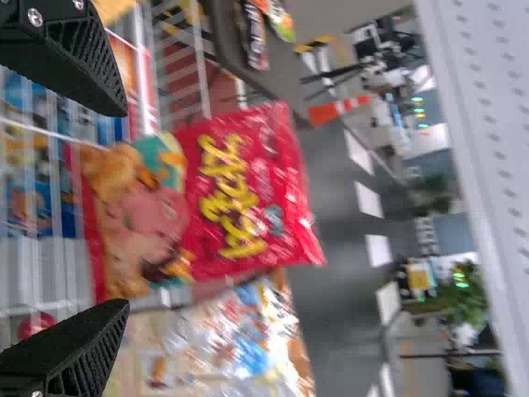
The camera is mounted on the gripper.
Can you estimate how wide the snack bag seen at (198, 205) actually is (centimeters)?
About 15.7 cm.
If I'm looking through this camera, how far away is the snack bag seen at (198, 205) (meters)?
That's 0.354 m.
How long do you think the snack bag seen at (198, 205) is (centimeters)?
23.1 cm end to end.
